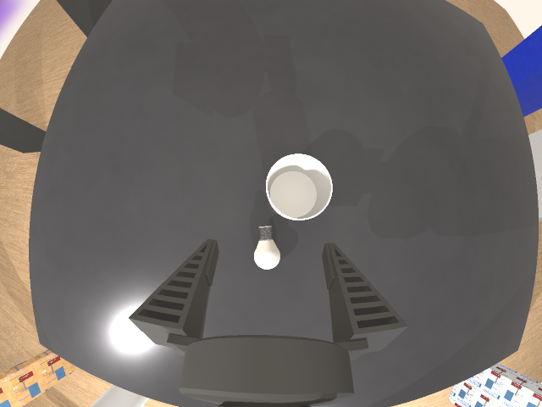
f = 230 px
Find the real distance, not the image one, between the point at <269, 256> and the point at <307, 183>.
About 89 millimeters
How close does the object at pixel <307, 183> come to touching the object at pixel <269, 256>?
About 14 millimeters
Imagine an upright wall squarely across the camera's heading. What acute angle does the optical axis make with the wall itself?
About 6°
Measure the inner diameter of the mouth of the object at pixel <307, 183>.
About 57 millimeters
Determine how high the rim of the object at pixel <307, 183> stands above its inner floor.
About 46 millimeters
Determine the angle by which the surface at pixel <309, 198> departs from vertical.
About 90°
